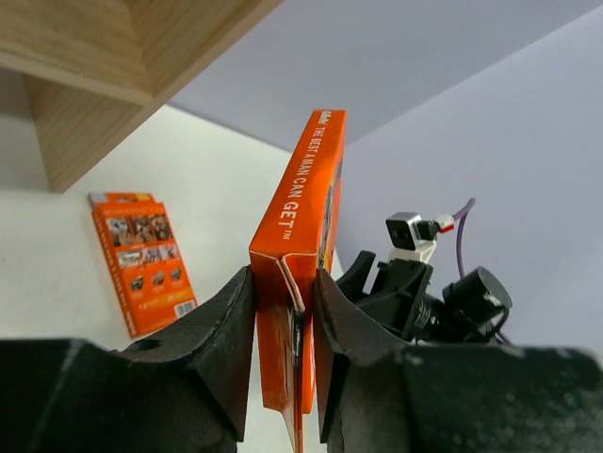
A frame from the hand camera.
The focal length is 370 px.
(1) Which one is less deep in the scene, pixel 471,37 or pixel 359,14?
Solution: pixel 359,14
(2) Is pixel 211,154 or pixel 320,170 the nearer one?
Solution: pixel 320,170
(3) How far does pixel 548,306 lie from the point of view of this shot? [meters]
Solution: 0.791
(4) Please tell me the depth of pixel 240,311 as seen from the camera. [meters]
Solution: 0.103
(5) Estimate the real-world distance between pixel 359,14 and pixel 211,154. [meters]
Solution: 0.364
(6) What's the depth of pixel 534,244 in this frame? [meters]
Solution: 0.812
